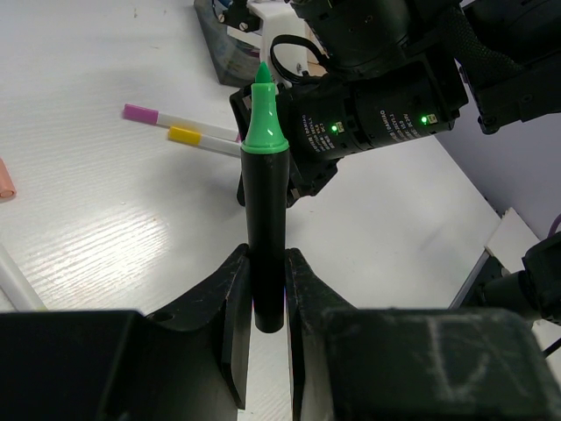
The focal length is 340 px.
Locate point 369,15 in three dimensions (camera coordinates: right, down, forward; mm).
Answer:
(42, -98, 167)

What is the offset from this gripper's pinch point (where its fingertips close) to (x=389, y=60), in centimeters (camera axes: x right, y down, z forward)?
(6.3, -9.9, 3.3)

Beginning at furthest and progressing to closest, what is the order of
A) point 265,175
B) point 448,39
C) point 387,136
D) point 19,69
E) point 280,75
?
point 19,69 → point 280,75 → point 387,136 → point 448,39 → point 265,175

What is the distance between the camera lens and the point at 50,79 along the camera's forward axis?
0.303 metres

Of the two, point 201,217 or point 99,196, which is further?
point 201,217

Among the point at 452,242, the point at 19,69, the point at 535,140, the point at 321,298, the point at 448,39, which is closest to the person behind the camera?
the point at 321,298

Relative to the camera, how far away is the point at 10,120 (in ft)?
0.879

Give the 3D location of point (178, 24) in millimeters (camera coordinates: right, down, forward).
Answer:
(-133, -241, 431)

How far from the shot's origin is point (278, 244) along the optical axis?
12.3cm

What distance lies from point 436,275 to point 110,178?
0.402 meters

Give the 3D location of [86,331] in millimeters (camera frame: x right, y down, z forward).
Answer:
(-19, 11, 33)

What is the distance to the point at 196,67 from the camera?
41.1 cm

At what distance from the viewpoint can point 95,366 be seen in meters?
0.031

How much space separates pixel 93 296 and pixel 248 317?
19.9 cm

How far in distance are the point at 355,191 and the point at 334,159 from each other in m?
0.193

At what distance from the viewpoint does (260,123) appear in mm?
110

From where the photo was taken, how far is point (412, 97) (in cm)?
19.9

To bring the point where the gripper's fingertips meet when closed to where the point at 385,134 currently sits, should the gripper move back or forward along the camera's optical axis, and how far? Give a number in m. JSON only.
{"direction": "forward", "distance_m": 0.071}

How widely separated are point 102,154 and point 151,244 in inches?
3.59

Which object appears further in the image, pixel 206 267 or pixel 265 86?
pixel 206 267

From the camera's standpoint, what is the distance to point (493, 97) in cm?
17.6

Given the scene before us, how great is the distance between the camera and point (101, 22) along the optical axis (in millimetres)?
367

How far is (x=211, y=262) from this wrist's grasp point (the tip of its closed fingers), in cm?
16.2

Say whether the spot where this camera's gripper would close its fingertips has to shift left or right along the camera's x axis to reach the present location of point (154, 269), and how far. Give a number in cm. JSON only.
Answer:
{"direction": "left", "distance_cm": 9.6}

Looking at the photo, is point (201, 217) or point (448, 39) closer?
point (448, 39)

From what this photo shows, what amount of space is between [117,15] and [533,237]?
30.34 inches

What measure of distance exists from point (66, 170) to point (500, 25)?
30.8cm
